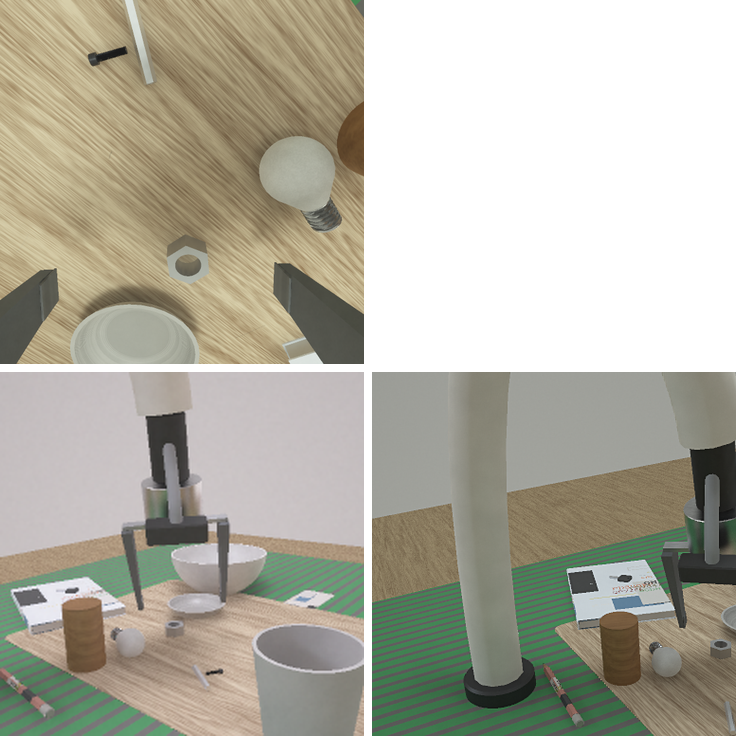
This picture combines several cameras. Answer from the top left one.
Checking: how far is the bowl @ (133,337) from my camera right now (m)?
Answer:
About 0.200 m.
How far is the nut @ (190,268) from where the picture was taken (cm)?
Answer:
17.5 cm.
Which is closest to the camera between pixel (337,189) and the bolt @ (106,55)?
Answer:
The bolt @ (106,55).
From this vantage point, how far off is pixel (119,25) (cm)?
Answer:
Estimated at 13.2 cm.
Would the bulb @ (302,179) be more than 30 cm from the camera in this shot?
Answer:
No
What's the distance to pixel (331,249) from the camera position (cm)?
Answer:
The depth is 17.9 cm.
